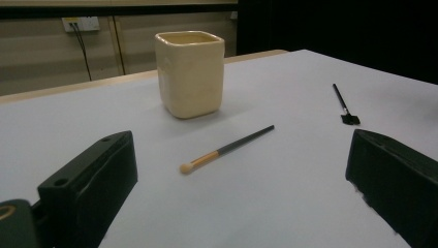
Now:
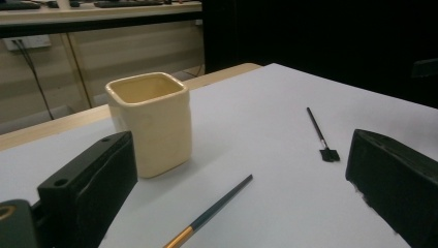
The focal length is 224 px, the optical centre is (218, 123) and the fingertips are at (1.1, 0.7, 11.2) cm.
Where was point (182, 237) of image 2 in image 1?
[208, 157]
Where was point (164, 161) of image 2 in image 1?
[197, 105]
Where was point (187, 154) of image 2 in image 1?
[217, 104]
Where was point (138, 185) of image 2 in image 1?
[172, 123]
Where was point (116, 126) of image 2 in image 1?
[159, 75]
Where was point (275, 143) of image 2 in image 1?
[298, 106]
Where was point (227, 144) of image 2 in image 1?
[253, 103]
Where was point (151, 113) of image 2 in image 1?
[192, 55]
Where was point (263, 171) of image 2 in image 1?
[284, 124]
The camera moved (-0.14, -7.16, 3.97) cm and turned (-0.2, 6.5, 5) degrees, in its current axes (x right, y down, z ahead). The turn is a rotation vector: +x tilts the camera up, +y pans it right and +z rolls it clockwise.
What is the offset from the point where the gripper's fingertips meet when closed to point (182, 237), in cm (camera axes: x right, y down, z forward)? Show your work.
Match in image 1: (208, 157)
Lens distortion: small
Corrected for the turn = (208, 157) rotated by (0.2, -6.5, -5) degrees = (185, 158)
Disparity in y = 158 - 237 = -79 px
Pixels from centre = 158 - 123 = 35 px
Depth = (focal length * move down - pixels from centre * move ahead) / disparity = (224 * (-7.16) - 35 * 3.97) / (-79) = (-1603.84 - 138.95) / (-79) = -1742.79 / (-79) = 22.1 cm
Right of the camera = (x - centre x) * depth / focal length = (182 - 218) * 22.1 / 224 = -3.6 cm
Down from the camera = (y - centre y) * depth / focal length = (237 - 123) * 22.1 / 224 = 11.2 cm
Offset = (right, down, depth) - fingertips = (-3.6, 11.2, 22.1) - (1.1, 0.7, 11.2) = (-4.7, 10.5, 10.9) cm
Would closing now pinch that exact spot? no
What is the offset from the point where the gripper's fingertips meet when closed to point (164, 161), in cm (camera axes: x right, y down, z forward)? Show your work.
Match in image 1: (197, 105)
Lens distortion: small
Corrected for the turn = (197, 105) rotated by (0.2, -6.5, -5) degrees = (169, 107)
Disparity in y = 107 - 161 = -54 px
Pixels from centre = 107 - 123 = -16 px
Depth = (focal length * move down - pixels from centre * move ahead) / disparity = (224 * (-7.16) - (-16) * 3.97) / (-54) = (-1603.84 - (-63.52)) / (-54) = -1540.32 / (-54) = 28.5 cm
Right of the camera = (x - centre x) * depth / focal length = (164 - 218) * 28.5 / 224 = -6.9 cm
Down from the camera = (y - centre y) * depth / focal length = (161 - 123) * 28.5 / 224 = 4.8 cm
Offset = (right, down, depth) - fingertips = (-6.9, 4.8, 28.5) - (1.1, 0.7, 11.2) = (-8.0, 4.1, 17.3) cm
Would closing now pinch that exact spot? no
